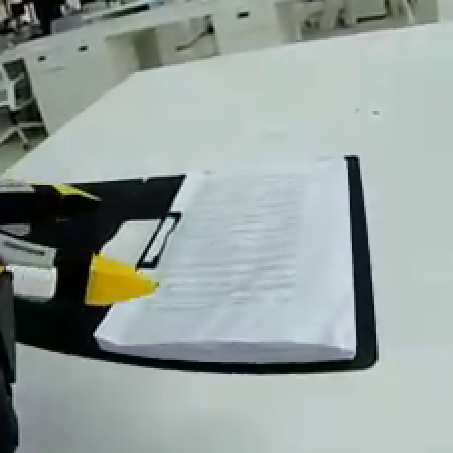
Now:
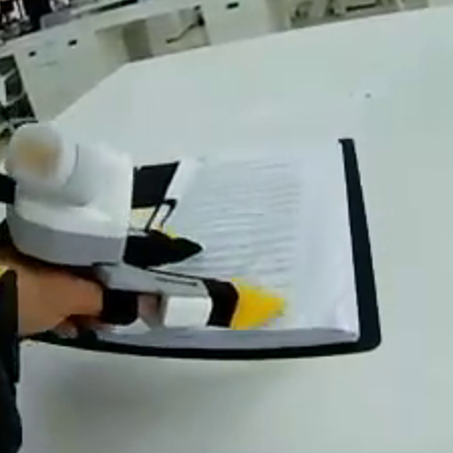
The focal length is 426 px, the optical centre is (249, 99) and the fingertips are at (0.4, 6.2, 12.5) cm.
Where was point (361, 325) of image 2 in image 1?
[358, 343]
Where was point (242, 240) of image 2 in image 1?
[245, 255]
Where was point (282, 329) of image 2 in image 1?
[281, 344]
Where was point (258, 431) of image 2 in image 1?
[254, 444]
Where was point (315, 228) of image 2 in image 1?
[317, 245]
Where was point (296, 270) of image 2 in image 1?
[297, 286]
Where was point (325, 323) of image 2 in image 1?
[323, 340]
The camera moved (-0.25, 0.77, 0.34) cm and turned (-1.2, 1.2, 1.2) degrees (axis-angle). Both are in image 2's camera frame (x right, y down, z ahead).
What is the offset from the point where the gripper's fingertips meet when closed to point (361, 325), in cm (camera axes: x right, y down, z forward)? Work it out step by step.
Match in image 1: (358, 343)
Lens distortion: too large to triangulate
Depth by eye ≈ 27.0 cm
Right of the camera ≈ 8.1 cm
Down from the camera ≈ 16.3 cm
From the fingertips = (right, down, depth) - fingertips = (8.1, 16.3, 27.0) - (0.4, 6.2, 12.5) = (7.7, 10.1, 14.5) cm
Between the fingers? no
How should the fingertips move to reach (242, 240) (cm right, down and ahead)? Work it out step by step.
Match in image 1: (245, 255)
Lens distortion: small
Without the rotation = (245, 255) rotated by (1.2, -1.2, -1.2) degrees = (239, 245)
Shift in y = 245 - 240 = 5 px, too small to triangulate
Depth by eye ≈ 38.0 cm
Right of the camera ≈ -0.6 cm
Down from the camera ≈ 13.1 cm
From the fingertips = (right, down, depth) - fingertips = (-0.6, 13.1, 38.0) - (0.4, 6.2, 12.5) = (-1.0, 6.9, 25.5) cm
Between the fingers? no
